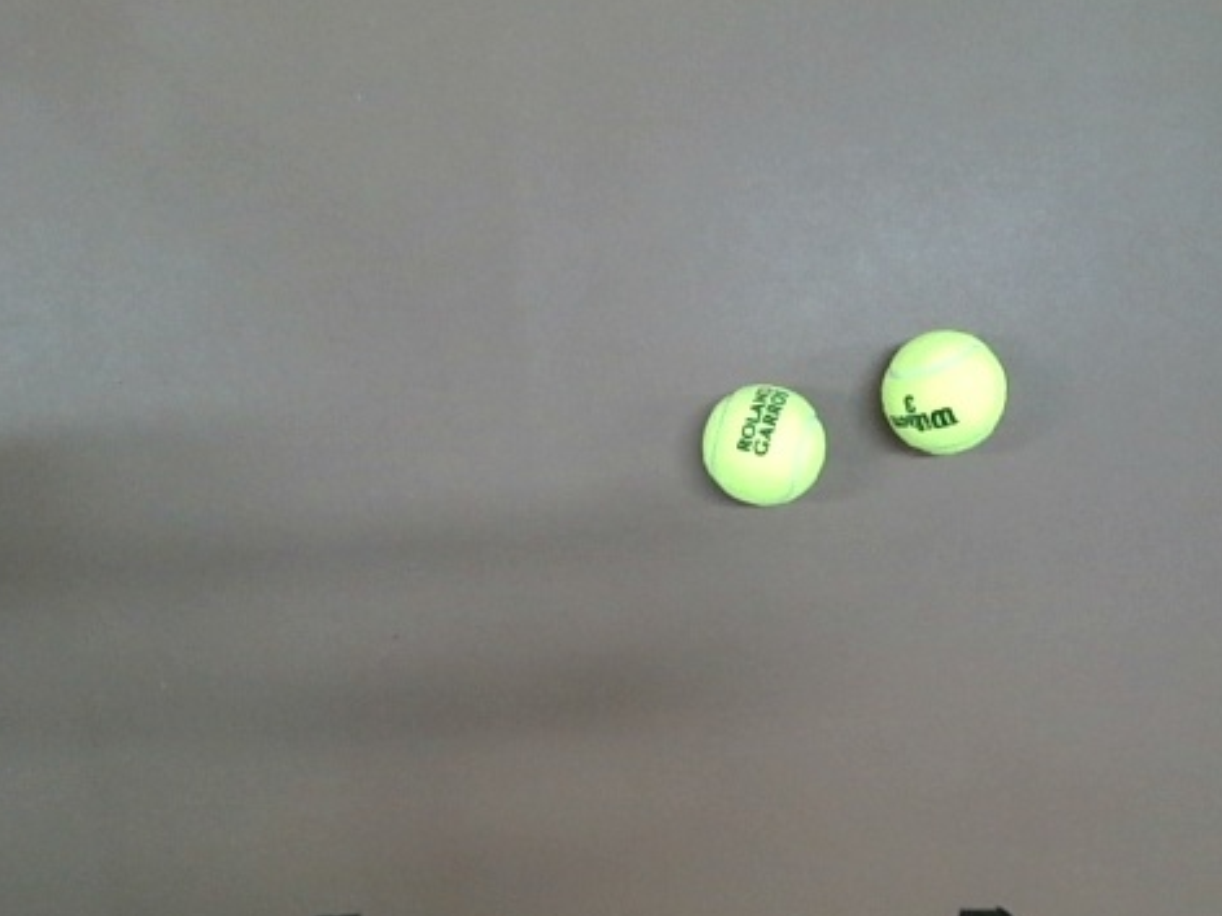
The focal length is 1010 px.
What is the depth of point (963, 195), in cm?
57.2
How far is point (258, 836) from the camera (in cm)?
65.4
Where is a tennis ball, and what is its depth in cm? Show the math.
Location: (945, 380)
Opposite edges: (883, 391), (1005, 391)
Apparent size = 1005 - 883 = 122 px
Real size ≈ 6.5 cm
Distance from the camera = focal length × real size / apparent size = 1010 × 6.5 / 122 = 53.8 cm
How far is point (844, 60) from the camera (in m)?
0.559
